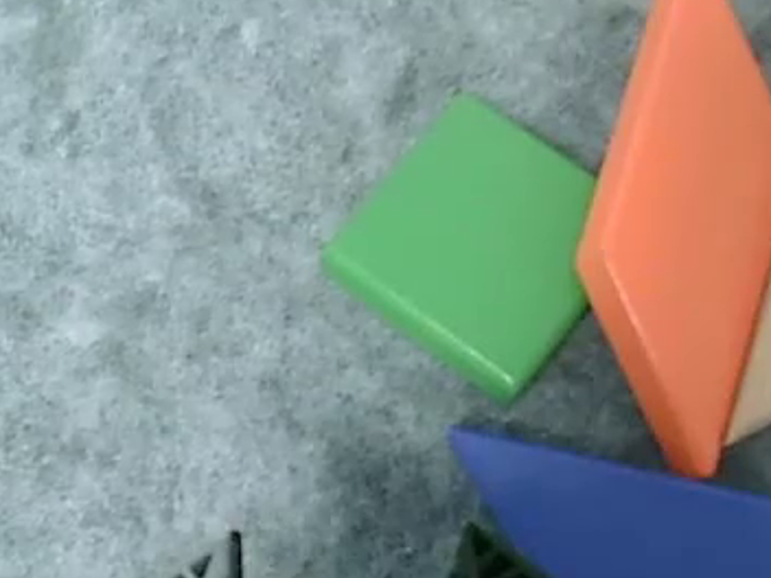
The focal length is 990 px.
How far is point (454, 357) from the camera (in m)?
0.133
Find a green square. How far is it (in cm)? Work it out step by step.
Location: (472, 246)
Edges: (390, 168), (582, 317)
Size in pixels = √((582 − 390)² + (317 − 168)²) = 243 px
Physical size ≈ 3.3 cm
Distance from the camera = focal length × physical size / size in pixels = 990 × 3.3 / 243 = 13.4 cm
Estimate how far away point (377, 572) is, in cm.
14.1
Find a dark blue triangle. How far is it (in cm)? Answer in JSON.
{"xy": [684, 550], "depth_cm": 12.2}
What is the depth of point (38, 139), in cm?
16.4
